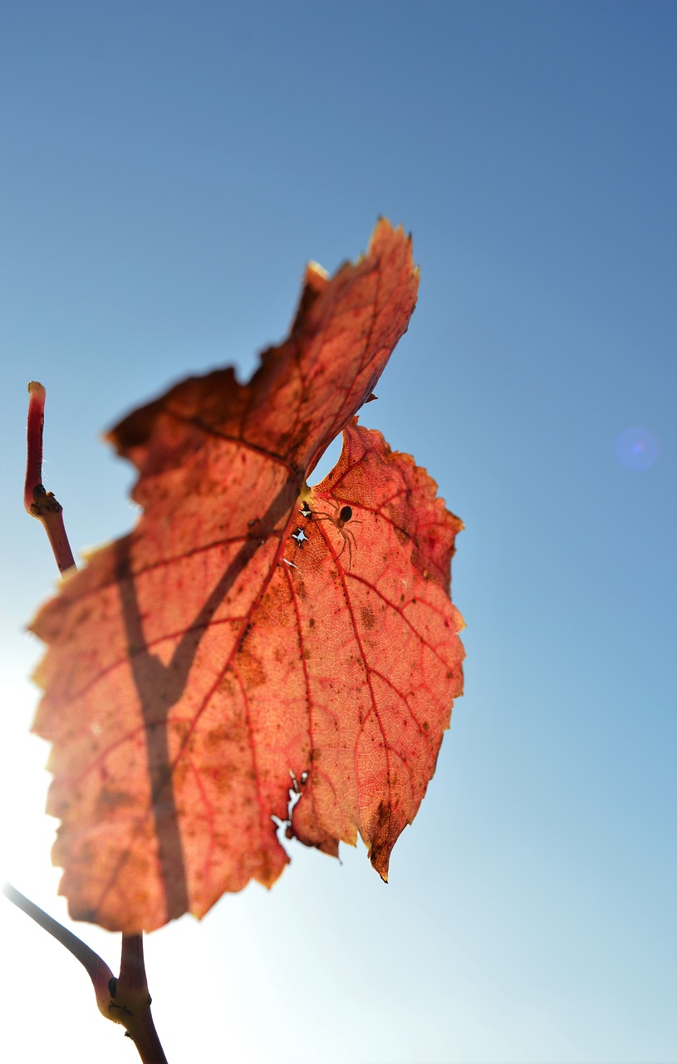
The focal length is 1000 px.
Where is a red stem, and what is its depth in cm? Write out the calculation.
Location: (36, 487)
Opposite edges: (30, 383), (60, 570)
Size in pixels = sqrt((60 - 30)^2 + (570 - 383)^2) = 189 px
Physical size: about 2.8 cm
Distance = focal length * physical size / size in pixels = 1000 * 2.8 / 189 = 14.8 cm
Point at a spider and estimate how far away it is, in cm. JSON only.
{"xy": [341, 528], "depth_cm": 17.4}
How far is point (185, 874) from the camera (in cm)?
12.3
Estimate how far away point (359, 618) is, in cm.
17.0
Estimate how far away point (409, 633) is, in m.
0.17
